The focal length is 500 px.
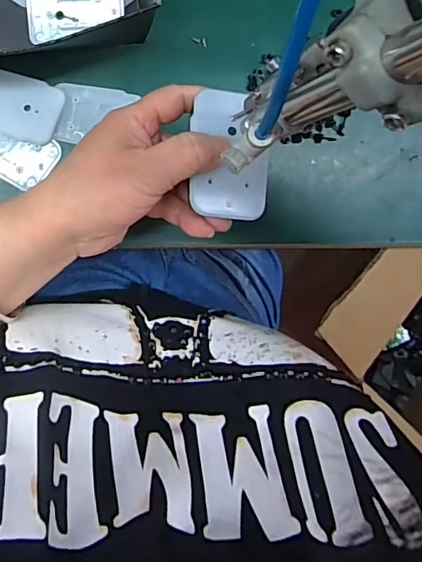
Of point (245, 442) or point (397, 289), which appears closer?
point (245, 442)

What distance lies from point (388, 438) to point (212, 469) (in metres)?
0.087

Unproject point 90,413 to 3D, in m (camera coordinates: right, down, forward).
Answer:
(-0.061, 0.062, 0.268)

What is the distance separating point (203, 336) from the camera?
0.327m

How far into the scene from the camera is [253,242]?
0.406 metres

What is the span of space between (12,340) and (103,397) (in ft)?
0.184

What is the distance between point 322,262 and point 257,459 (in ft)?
2.304

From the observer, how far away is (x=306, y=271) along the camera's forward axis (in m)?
0.968

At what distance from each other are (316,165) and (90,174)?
0.216 metres

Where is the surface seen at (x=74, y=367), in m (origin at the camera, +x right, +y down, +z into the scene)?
(-0.073, 0.043, 0.279)

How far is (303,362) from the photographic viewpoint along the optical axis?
12.34 inches

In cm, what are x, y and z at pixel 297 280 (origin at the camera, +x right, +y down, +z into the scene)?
(15.1, -1.2, 98.2)

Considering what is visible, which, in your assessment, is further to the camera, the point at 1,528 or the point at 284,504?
the point at 284,504

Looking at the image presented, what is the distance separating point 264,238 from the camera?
405 mm

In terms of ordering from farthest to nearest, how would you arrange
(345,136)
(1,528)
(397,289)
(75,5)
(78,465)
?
(397,289)
(345,136)
(75,5)
(78,465)
(1,528)

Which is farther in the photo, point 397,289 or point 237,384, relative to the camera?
point 397,289

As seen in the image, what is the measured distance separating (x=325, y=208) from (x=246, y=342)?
14.4 cm

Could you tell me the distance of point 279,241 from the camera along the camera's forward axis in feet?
1.342

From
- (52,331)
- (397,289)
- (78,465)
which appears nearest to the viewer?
(78,465)

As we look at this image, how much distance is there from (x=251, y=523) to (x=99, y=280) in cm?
20.7

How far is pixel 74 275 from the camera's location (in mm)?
403

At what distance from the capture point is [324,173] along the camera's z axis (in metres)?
0.403

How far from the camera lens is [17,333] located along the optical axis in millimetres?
277
